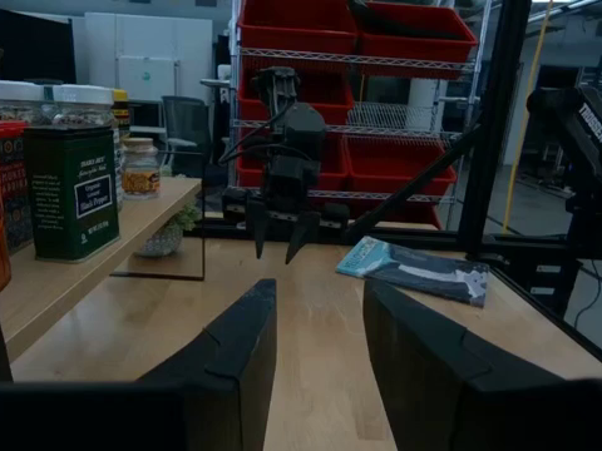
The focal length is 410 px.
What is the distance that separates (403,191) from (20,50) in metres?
4.54

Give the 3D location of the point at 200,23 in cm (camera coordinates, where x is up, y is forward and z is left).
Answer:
(222.9, 443.3, 111.4)

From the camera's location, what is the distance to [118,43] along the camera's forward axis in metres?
4.43

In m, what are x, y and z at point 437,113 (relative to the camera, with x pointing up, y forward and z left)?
(0.633, 2.316, -0.765)

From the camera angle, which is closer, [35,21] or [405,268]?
[405,268]

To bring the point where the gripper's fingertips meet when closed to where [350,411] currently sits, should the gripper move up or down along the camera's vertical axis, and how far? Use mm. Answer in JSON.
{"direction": "down", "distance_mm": 136}

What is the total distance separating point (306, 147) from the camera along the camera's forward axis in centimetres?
57.9

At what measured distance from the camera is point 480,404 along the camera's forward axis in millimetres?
55

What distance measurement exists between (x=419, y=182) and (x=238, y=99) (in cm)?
136.2

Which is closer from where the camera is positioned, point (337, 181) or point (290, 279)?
point (290, 279)

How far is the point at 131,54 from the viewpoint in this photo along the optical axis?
446.7 cm

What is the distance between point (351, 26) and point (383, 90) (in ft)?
2.22

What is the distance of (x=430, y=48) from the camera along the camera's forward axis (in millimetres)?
1772

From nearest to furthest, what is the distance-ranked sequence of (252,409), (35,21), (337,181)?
(252,409)
(337,181)
(35,21)

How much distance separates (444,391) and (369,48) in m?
1.85

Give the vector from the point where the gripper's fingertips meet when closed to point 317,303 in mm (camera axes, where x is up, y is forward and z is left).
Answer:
(-81, 418, -15)

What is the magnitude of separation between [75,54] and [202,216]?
190.22 inches

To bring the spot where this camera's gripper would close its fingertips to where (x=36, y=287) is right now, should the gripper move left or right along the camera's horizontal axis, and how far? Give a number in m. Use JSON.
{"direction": "left", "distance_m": 0.149}

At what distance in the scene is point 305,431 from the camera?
0.31m

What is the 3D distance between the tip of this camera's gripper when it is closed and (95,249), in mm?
210

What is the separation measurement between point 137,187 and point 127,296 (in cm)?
17.4

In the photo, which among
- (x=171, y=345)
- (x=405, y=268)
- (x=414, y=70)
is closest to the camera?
(x=171, y=345)

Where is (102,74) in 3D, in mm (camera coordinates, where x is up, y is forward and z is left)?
(1709, 4508, 2250)

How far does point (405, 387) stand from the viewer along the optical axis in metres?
0.08

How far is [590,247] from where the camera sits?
2.609ft

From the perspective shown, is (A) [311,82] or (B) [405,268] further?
(A) [311,82]

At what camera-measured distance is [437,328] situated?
0.08 metres
